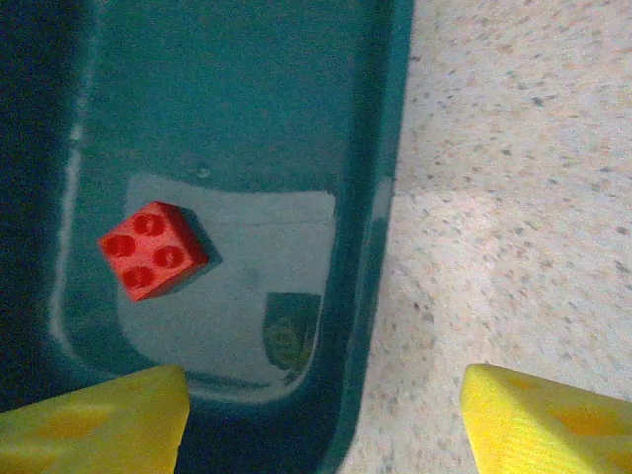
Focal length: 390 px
What distance separates the teal tray seen at x=380, y=197 from the bare counter seen at x=513, y=197? Answer: Around 9.1 cm.
Depth check: which is nearer the camera, the spot at x=420, y=290 or the teal tray seen at x=380, y=197? Answer: The teal tray seen at x=380, y=197.
I'm wondering how far the spot at x=34, y=63 is from the spot at x=464, y=266. Answer: Around 20.7 cm.
Tell me how far into the scene the spot at x=247, y=97 sits, measured from the camera. Answer: Around 17.9 cm.
